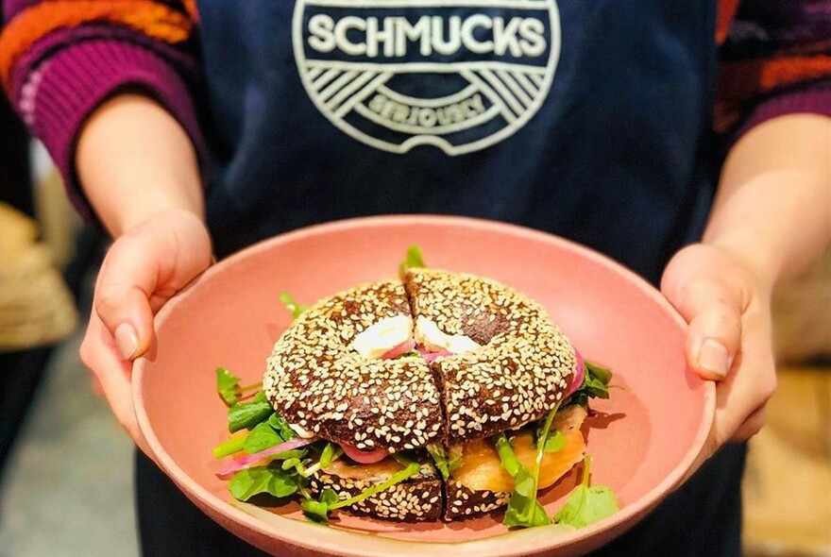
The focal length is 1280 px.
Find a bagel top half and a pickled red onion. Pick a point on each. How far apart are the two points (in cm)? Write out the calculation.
Bagel top half: pixel (411, 391), depth ≈ 45.8 cm
Pickled red onion: pixel (262, 456), depth ≈ 46.0 cm
Difference across the image ≈ 5.8 cm
Depth difference = 46.0 - 45.8 = 0.2 cm
Distance = sqrt(difference across the image^2 + depth difference^2) = sqrt(5.8^2 + 0.2^2) = 5.8 cm
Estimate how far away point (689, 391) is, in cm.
47.4
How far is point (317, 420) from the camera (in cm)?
45.9
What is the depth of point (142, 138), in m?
0.570
